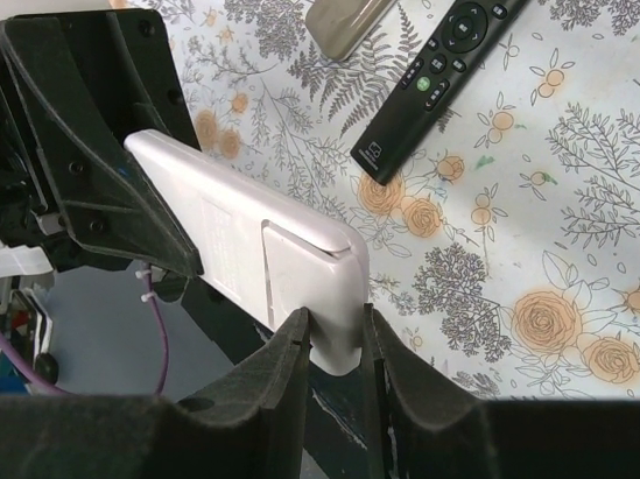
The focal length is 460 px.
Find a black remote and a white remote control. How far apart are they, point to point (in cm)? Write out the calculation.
Black remote: pixel (445, 71), depth ≈ 29.1 cm
White remote control: pixel (260, 245), depth ≈ 15.1 cm
Difference in the image plane ≈ 14.9 cm
Depth difference = 29.1 - 15.1 = 14.0 cm
Distance = √(difference in the image plane² + depth difference²) = √(14.9² + 14.0²) = 20.4 cm
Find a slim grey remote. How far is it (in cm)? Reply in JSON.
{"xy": [352, 5], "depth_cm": 32.0}
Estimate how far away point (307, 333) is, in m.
0.132
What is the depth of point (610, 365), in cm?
26.3
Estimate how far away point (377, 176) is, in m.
0.329
